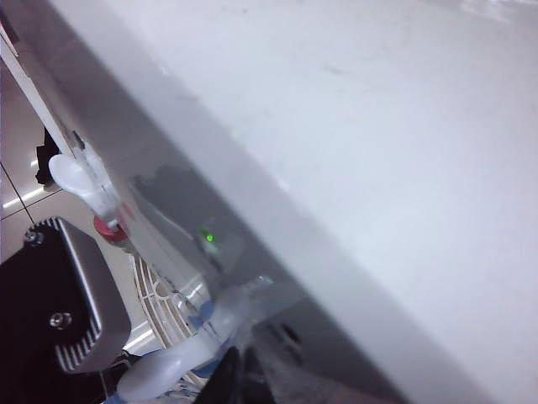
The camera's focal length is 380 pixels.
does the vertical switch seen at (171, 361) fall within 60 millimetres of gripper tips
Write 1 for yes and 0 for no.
0
